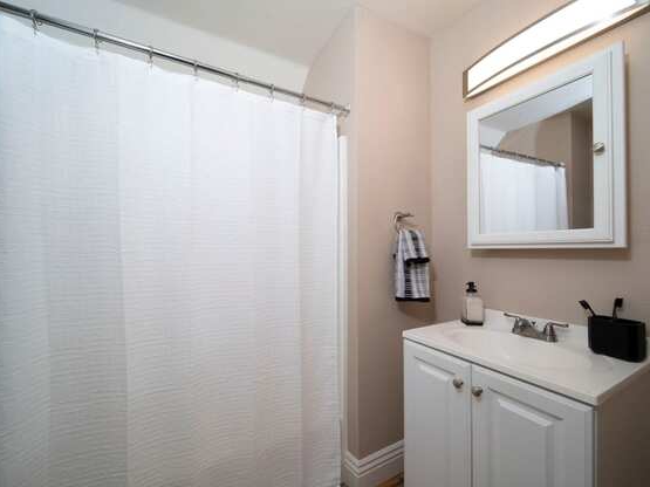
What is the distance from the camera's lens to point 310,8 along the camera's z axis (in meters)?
1.30

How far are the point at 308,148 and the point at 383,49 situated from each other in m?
0.63

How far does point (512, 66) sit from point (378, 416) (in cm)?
165

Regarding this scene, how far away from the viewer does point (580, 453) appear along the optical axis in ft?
2.03

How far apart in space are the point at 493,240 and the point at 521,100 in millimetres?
566

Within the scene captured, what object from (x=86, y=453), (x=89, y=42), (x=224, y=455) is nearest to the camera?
(x=86, y=453)

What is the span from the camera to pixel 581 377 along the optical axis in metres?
0.70

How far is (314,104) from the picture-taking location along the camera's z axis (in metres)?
1.51

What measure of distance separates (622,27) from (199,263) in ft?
5.37

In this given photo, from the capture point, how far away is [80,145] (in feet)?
2.73

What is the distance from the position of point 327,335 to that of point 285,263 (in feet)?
1.34

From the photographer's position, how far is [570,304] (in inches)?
39.0

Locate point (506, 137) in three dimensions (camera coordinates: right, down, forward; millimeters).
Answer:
(778, -456, 1168)

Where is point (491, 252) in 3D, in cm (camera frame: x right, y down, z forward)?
(75, 4, 123)

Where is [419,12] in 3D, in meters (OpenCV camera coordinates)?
(0.46, -1.14, 1.32)

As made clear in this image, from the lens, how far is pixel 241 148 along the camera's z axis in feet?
3.54

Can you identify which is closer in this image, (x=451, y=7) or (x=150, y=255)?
(x=150, y=255)

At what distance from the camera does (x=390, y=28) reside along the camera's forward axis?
53.4 inches

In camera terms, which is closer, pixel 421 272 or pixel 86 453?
pixel 86 453

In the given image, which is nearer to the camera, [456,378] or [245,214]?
[456,378]

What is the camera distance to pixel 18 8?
750mm

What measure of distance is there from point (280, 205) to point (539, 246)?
3.39 feet

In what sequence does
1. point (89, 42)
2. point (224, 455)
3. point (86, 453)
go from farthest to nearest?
point (89, 42) → point (224, 455) → point (86, 453)
